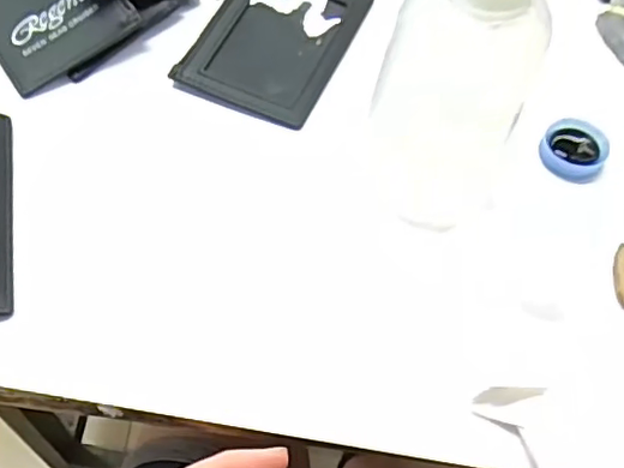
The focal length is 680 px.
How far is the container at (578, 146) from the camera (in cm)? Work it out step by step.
Opposite edges: (538, 151), (609, 151)
Physical span ≈ 3.4 cm
Apparent span = 609 - 538 = 71 px
Depth = focal length · physical span / apparent span = 680 · 3.4 / 71 = 32.6 cm
